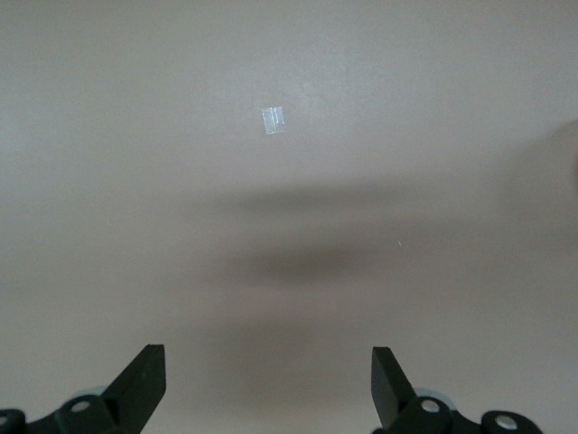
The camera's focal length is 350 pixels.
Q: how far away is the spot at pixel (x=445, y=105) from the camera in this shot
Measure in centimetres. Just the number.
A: 40.9
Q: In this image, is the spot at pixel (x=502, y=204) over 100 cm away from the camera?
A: No.
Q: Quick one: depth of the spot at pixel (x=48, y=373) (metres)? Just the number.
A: 0.539
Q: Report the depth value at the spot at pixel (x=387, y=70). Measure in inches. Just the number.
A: 15.9
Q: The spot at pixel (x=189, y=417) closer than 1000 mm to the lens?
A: Yes.
